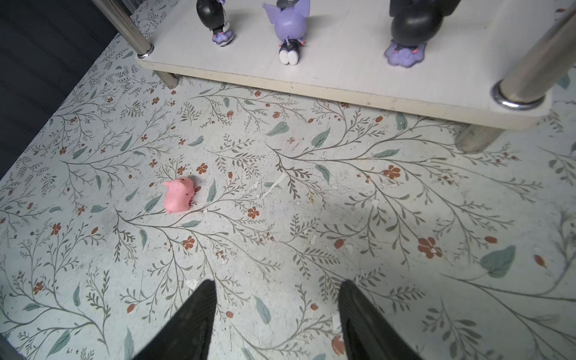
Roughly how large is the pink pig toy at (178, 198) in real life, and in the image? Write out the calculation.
True span ~ 3.9 cm
Edge pixels: (176, 179), (181, 211)
Span in the image = sqrt((181 - 176)**2 + (211 - 179)**2) = 32 px
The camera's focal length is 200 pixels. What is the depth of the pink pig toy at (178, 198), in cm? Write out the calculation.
Distance = focal length * true span / span in the image = 200 * 3.9 / 32 = 24.4 cm
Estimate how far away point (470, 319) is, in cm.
16.1
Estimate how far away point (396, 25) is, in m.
0.169
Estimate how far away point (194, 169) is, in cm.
29.4
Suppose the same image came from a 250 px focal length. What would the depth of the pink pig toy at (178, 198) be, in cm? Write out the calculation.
Distance = focal length * true span / span in the image = 250 * 3.9 / 32 = 30.5 cm
